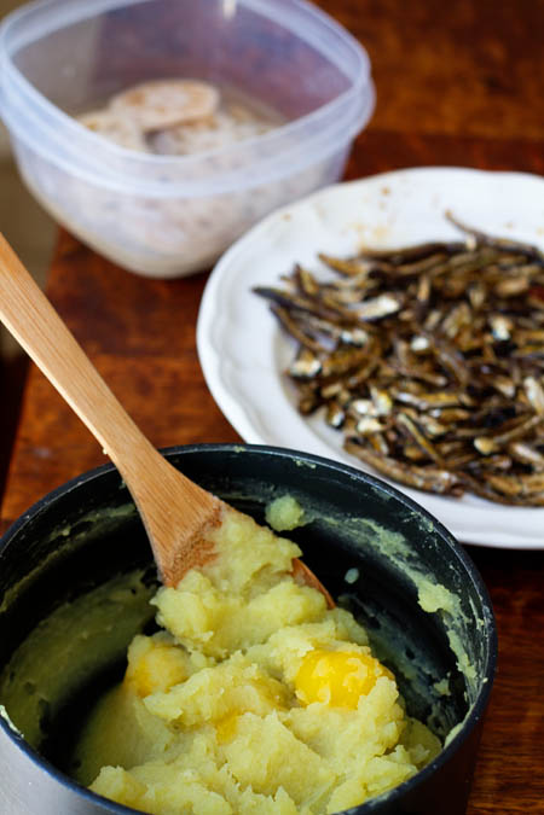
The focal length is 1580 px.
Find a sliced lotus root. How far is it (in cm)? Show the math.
Pixel: (166, 103)
Endpoints: (110, 108), (218, 98)
Span in pixels = sqrt((218 - 110)^2 + (108 - 98)^2) = 108 px
True span: about 5.5 cm
Depth = focal length * true span / span in pixels = 1580 * 5.5 / 108 = 80.5 cm
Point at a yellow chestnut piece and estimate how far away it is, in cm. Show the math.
Pixel: (337, 677)
Endpoints: (295, 683), (389, 670)
Span in pixels = sqrt((389 - 295)^2 + (683 - 670)^2) = 95 px
True span: about 3.3 cm
Depth = focal length * true span / span in pixels = 1580 * 3.3 / 95 = 54.9 cm
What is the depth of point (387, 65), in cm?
93.2
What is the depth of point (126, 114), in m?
0.800
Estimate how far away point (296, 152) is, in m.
0.764
